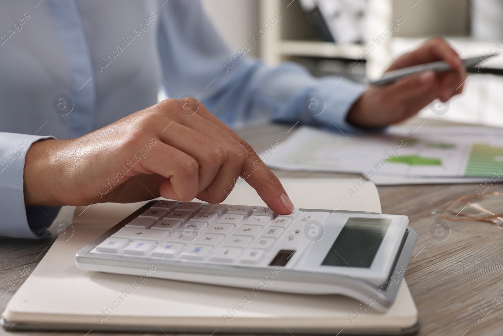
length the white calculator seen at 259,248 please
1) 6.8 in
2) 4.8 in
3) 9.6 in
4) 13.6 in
1
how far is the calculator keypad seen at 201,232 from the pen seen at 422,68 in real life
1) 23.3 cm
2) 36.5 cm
2
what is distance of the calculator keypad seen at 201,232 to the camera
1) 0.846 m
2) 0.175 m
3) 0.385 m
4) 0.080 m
3
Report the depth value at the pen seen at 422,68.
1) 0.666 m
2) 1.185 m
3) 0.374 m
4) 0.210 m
1
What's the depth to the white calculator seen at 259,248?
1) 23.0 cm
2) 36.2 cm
2
